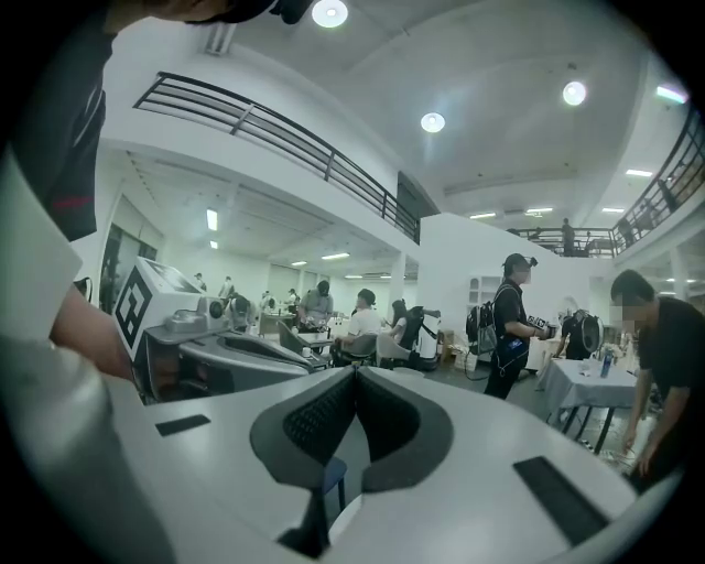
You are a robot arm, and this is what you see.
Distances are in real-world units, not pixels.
* **dist point [263, 318] to point [407, 241]:** 4.5 meters.
* **est. distance point [240, 224] to point [256, 163]:** 2.5 meters.
* **measured distance point [446, 357] to point [360, 191]:** 4.5 meters.
* **point [407, 241] distance from lens:** 4.2 meters.
